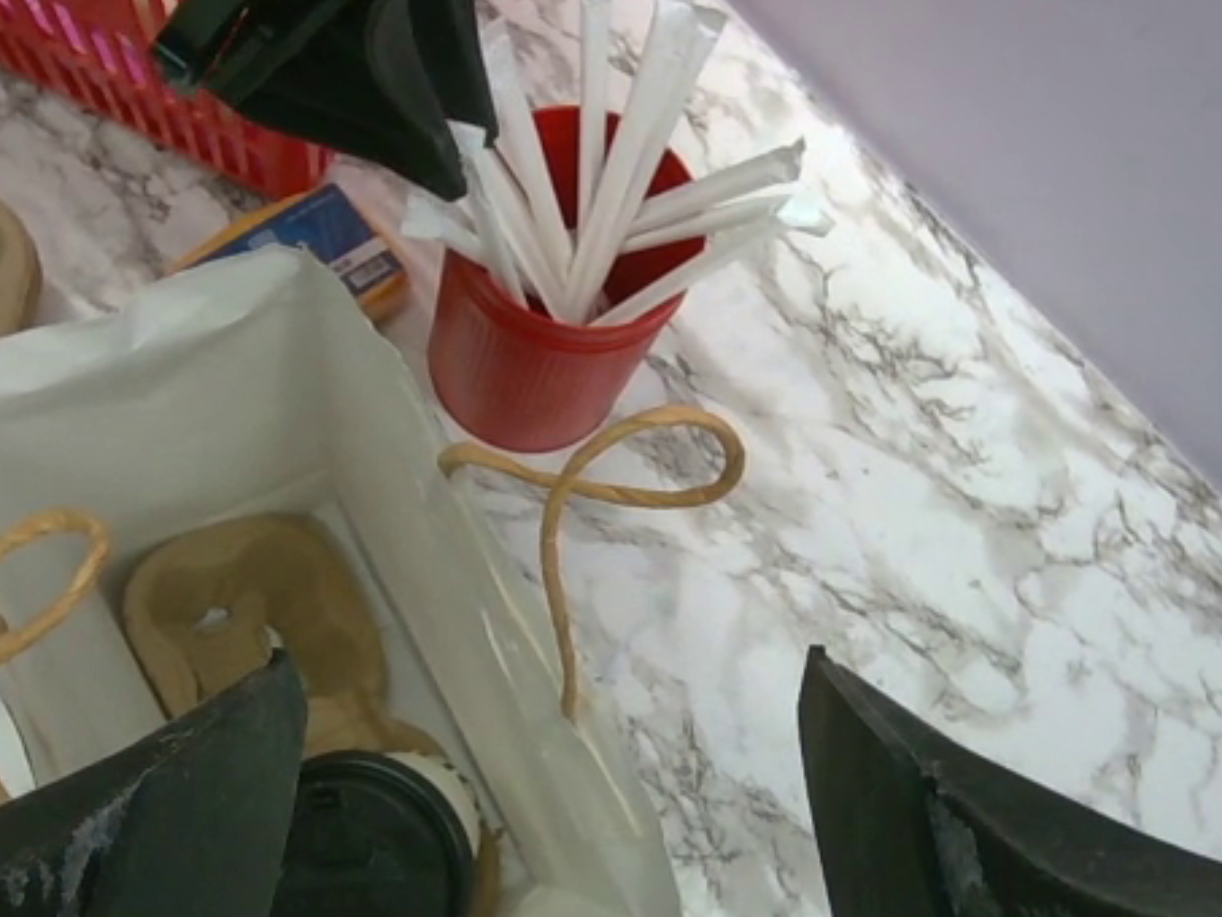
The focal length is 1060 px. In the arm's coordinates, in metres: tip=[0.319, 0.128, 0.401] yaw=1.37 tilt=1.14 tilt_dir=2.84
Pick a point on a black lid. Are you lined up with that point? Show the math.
Black lid: pixel (373, 904)
Spot straight below the gripper: (434, 774)
Error right in the picture ≈ -0.020 m
Error up in the picture ≈ -0.046 m
Picture right, in the arm's axes = (cos(yaw), sin(yaw)) = (cos(1.37), sin(1.37)) = (0.199, 0.980)
Picture up, in the arm's axes = (-sin(yaw), cos(yaw)) = (-0.980, 0.199)
Move = error right · picture right + error up · picture up = -0.020 · (0.199, 0.980) + (-0.046) · (-0.980, 0.199) = (0.041, -0.029) m
Goal = tip + move = (0.319, 0.128) + (0.041, -0.029) = (0.360, 0.099) m
Length of the move = √(0.041² + (-0.029)²) = 0.050 m
Lined up (within 0.02 m)? 0.050 ≥ 0.02, so no
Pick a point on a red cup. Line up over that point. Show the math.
Red cup: pixel (521, 378)
Spot straight below the gripper: (434, 774)
Error right in the picture ≈ 0.036 m
Error up in the picture ≈ 0.177 m
Picture right, in the arm's axes = (cos(yaw), sin(yaw)) = (cos(1.37), sin(1.37)) = (0.199, 0.980)
Picture up, in the arm's axes = (-sin(yaw), cos(yaw)) = (-0.980, 0.199)
Move = error right · picture right + error up · picture up = 0.036 · (0.199, 0.980) + 0.177 · (-0.980, 0.199) = (-0.166, 0.071) m
Goal = tip + move = (0.319, 0.128) + (-0.166, 0.071) = (0.153, 0.199) m
Length of the move = √((-0.166)² + 0.071²) = 0.181 m
Lined up to begin with (within 0.02 m)? 0.181 ≥ 0.02, so no
